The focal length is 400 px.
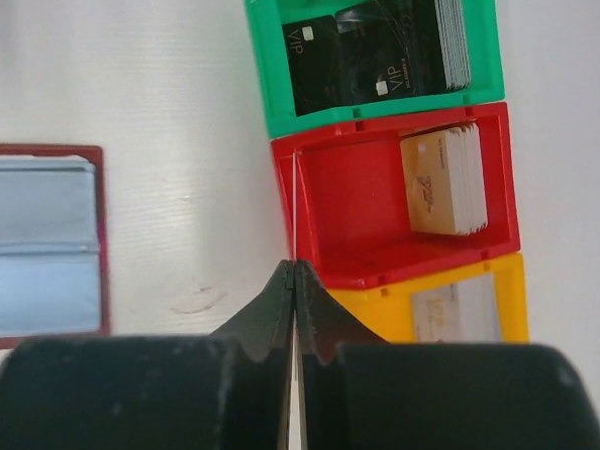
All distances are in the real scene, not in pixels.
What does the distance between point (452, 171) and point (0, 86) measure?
36.1cm

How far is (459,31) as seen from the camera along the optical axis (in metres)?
0.323

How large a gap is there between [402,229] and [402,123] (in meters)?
0.121

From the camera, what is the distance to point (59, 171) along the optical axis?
0.303 meters

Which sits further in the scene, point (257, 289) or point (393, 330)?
point (393, 330)

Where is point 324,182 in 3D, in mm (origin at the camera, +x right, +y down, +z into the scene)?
(22, -39, 359)

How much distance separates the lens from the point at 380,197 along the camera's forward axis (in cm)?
37.2

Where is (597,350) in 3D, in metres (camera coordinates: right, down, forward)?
(0.336, 0.142, 0.442)

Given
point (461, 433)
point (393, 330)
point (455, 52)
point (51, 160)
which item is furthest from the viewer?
point (393, 330)

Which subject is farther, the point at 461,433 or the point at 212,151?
the point at 212,151

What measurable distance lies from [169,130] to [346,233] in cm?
18.0

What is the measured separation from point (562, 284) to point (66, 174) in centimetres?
49.4

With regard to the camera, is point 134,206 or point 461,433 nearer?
point 461,433

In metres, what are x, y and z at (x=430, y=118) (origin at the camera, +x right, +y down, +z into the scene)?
(0.098, -0.080, 0.295)

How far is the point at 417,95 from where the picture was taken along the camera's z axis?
344mm

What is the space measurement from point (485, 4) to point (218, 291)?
1.037 feet

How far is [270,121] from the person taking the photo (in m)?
0.310

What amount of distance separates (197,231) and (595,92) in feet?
1.425

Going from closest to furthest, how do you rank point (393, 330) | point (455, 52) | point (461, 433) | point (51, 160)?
point (461, 433) → point (51, 160) → point (455, 52) → point (393, 330)

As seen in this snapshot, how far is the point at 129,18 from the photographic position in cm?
31.2

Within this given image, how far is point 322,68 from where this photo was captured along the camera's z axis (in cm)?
35.0

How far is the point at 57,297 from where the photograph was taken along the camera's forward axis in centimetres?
30.7

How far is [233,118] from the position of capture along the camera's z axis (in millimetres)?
336
